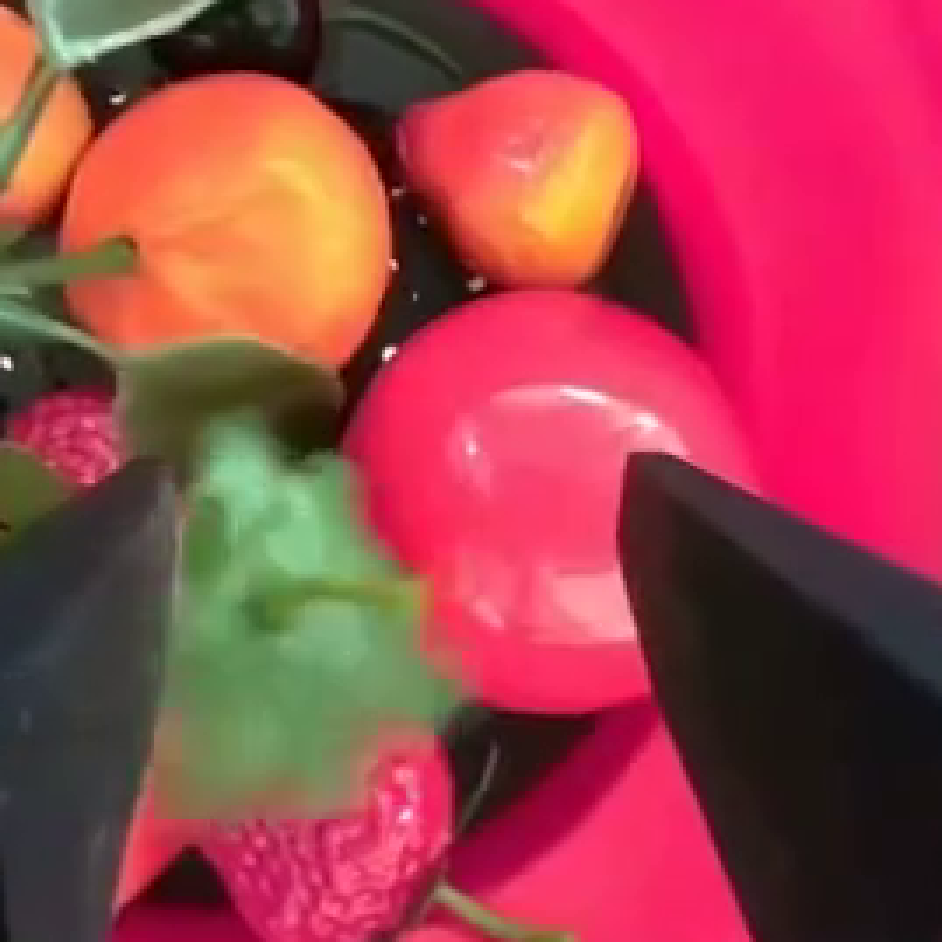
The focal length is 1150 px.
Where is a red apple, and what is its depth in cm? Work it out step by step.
Location: (516, 478)
Opposite edges: (422, 575), (726, 402)
Span in the image = √((726 - 422)² + (575 - 402)²) = 350 px
True span ≈ 4.3 cm
Depth = focal length × true span / span in the image = 1150 × 4.3 / 350 = 14.1 cm
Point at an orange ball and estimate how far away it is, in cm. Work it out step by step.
Location: (239, 215)
Opposite edges: (70, 199), (390, 228)
Span in the image = √((390 - 70)² + (228 - 199)²) = 321 px
True span ≈ 3.9 cm
Depth = focal length × true span / span in the image = 1150 × 3.9 / 321 = 14.0 cm
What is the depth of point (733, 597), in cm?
8.4
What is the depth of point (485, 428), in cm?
13.8
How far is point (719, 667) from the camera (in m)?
0.087
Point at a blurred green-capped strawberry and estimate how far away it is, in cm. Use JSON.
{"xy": [320, 747], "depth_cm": 13.0}
